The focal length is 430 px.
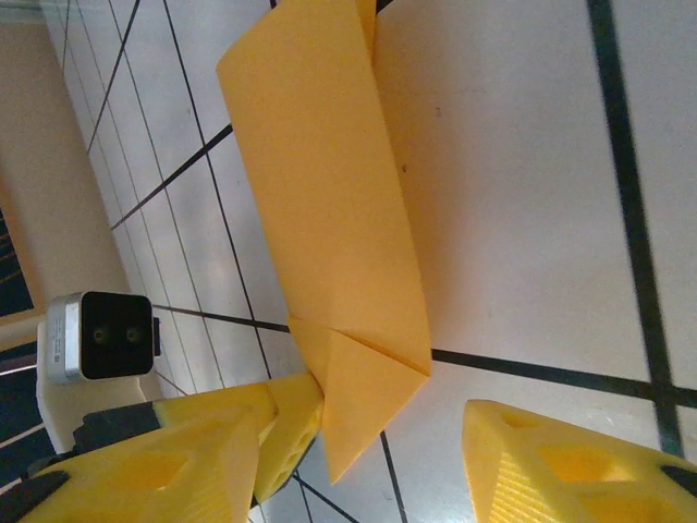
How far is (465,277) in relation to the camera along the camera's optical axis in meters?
0.115

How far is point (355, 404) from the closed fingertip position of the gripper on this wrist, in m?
0.078

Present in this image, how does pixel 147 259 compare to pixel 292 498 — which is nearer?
pixel 292 498

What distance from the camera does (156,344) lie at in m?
0.231

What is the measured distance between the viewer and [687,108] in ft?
0.226

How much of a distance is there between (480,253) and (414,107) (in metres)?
0.042

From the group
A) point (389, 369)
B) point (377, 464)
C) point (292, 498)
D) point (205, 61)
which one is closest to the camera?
point (389, 369)

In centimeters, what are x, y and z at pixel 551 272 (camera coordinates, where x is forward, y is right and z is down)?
(9.5, 4.5, 0.2)

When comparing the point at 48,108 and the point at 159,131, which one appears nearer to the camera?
the point at 159,131

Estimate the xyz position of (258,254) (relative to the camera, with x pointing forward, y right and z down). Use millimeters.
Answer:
(216, -45, -6)

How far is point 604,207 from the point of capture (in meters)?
0.083

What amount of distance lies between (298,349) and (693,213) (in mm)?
159

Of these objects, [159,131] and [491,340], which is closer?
[491,340]

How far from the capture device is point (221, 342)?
306 mm

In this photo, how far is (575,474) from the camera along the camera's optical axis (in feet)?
0.236

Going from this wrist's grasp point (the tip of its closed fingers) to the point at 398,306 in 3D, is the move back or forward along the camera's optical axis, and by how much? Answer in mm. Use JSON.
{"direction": "forward", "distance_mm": 42}

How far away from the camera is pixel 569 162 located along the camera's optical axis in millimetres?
86

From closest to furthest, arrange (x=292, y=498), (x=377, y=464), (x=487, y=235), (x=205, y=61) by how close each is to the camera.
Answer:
(x=487, y=235) → (x=377, y=464) → (x=205, y=61) → (x=292, y=498)

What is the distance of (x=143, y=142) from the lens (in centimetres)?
32.9

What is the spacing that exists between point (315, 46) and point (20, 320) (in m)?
0.617

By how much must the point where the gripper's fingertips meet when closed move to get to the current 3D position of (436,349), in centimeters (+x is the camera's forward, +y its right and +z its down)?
(3.8, 2.5, -0.9)

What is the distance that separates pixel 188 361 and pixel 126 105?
231 millimetres

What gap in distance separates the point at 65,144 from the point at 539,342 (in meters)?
0.676

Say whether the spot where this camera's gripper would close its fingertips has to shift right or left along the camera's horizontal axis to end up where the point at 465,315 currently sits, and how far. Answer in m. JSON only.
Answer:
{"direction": "right", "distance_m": 0.030}

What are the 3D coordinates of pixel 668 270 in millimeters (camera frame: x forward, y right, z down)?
(77, 58, 1)

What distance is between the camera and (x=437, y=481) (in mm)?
149
